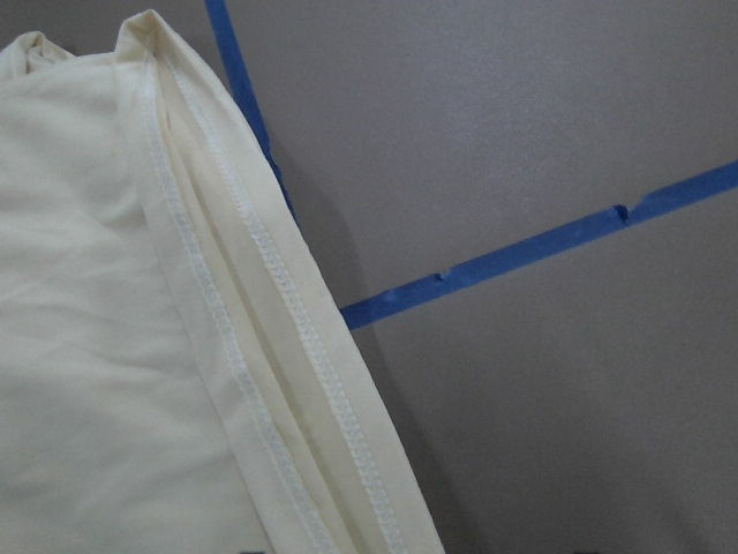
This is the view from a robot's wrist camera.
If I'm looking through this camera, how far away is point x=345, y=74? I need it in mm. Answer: Looks like 248mm.
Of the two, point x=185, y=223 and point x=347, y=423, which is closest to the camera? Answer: The closer one is point x=347, y=423.
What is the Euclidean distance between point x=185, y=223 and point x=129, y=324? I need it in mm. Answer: 50mm or so.
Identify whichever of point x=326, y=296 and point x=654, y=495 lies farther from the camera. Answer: Looks like point x=326, y=296.
